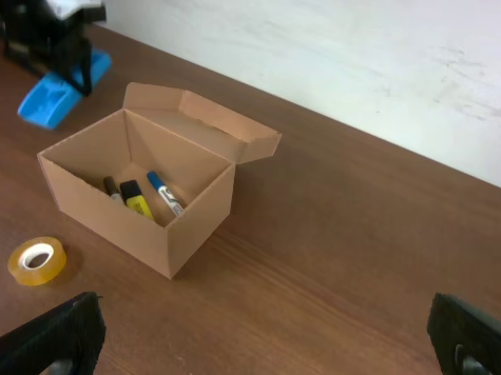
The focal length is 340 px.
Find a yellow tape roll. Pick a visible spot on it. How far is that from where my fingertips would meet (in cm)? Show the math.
Where the fingertips would meet: pixel (268, 309), depth ≈ 9.5 cm
Yellow tape roll: pixel (32, 274), depth ≈ 38.1 cm
Forward = object depth - fingertip depth = 38.1 - 9.5 = 28.6 cm
Right of the fingertips ≈ -26.6 cm
Down from the fingertips ≈ 6.7 cm
Straight-line distance = sqrt(forward^2 + right^2 + down^2) = sqrt(28.6^2 + (-26.6)^2 + 6.7^2) = 39.6 cm
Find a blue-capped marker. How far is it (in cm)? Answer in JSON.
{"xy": [158, 184], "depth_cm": 51.0}
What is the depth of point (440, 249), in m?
0.525
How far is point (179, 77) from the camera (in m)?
0.768
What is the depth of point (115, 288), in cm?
40.3
